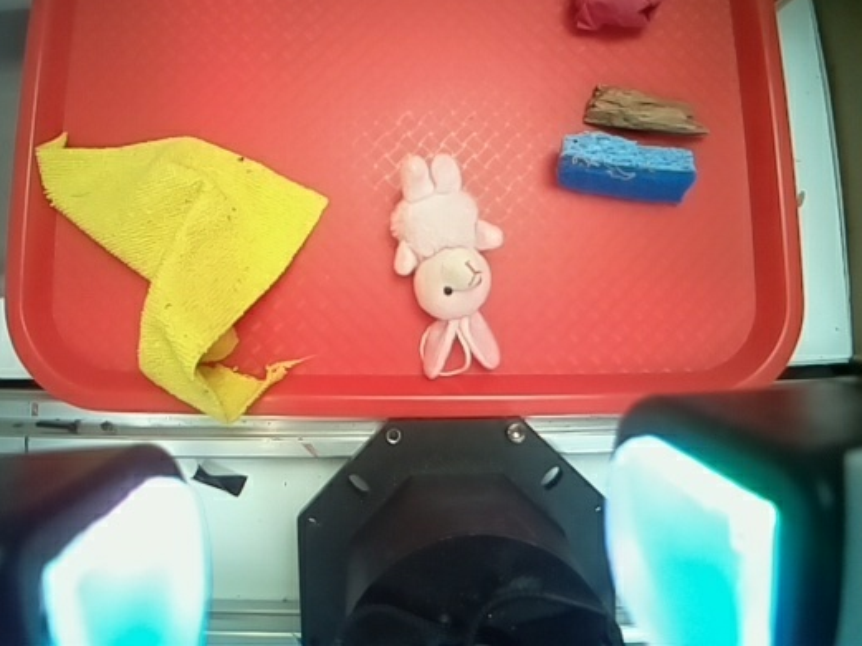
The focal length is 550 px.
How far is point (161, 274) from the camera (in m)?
0.26
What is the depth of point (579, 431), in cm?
28.4
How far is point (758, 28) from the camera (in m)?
0.29
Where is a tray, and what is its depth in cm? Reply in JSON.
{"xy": [406, 395], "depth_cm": 26.7}
